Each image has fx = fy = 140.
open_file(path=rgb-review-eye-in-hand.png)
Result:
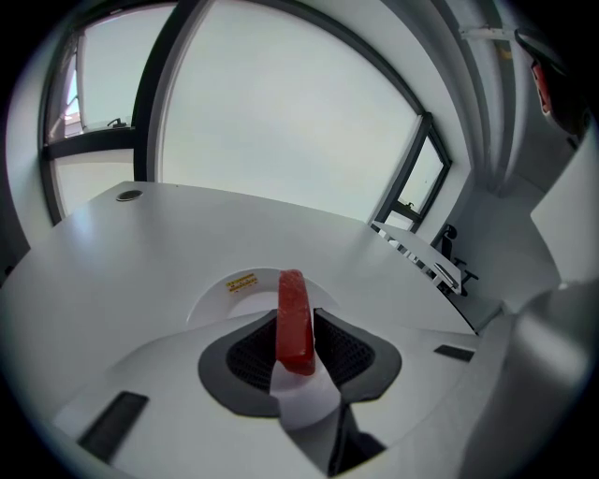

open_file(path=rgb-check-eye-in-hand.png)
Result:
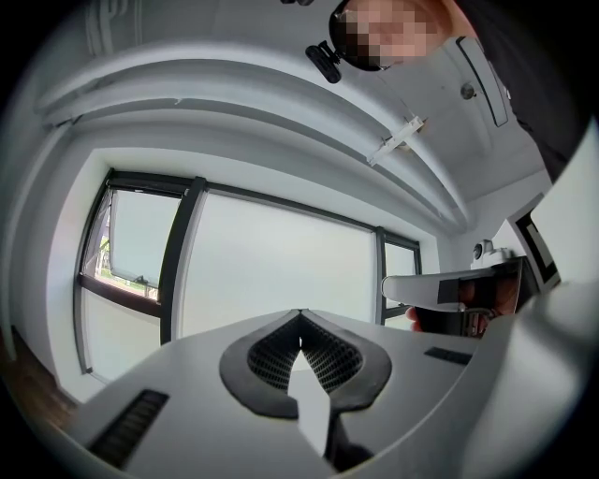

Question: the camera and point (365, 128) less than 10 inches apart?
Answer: No

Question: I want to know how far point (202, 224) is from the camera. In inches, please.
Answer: ~33.0 inches

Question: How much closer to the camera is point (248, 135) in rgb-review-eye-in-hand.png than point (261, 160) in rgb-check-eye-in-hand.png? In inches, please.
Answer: 5.8 inches

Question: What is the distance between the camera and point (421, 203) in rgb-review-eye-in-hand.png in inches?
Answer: ~52.3 inches

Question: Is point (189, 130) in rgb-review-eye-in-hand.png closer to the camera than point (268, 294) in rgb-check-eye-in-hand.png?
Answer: Yes

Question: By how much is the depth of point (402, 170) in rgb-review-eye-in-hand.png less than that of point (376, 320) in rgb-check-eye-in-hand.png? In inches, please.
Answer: 7.3 inches

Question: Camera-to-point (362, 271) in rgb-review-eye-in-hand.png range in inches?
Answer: ~11.1 inches

